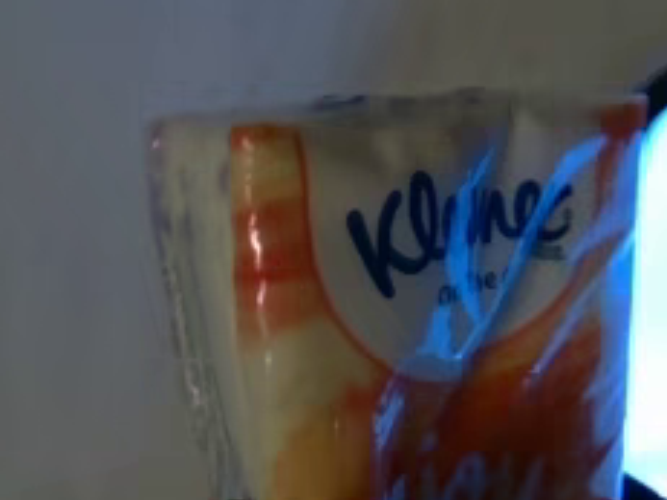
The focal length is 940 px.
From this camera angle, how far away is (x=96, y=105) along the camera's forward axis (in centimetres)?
19.1

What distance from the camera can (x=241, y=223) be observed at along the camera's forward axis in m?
0.08

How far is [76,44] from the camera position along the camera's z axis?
18.6 centimetres

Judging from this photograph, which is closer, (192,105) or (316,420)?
(316,420)

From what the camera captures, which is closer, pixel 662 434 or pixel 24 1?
pixel 662 434

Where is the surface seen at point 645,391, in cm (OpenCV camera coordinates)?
(5.0, 2.3, 15.0)

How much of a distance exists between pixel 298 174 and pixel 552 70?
0.480 feet

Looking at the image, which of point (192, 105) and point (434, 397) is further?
point (192, 105)

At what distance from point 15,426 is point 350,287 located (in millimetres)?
161

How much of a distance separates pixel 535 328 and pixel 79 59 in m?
0.13

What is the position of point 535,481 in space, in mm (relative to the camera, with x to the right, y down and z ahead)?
(20, 23, 93)

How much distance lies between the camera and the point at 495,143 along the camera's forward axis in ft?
0.27

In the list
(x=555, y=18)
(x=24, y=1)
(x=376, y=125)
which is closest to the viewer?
(x=376, y=125)

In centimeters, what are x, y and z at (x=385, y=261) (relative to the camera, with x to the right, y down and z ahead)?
(0.4, 0.1, 8.0)

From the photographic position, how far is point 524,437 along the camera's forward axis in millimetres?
92

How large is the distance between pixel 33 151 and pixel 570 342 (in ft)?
0.44

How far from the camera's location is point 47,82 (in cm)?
18.8

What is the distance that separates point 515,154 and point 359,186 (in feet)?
0.05

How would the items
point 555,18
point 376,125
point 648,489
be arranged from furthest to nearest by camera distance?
point 555,18 > point 648,489 > point 376,125

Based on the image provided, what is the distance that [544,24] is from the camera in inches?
8.05

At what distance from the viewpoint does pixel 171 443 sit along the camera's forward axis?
22.8 centimetres

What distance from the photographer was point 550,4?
0.665 feet

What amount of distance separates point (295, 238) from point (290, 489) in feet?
0.07
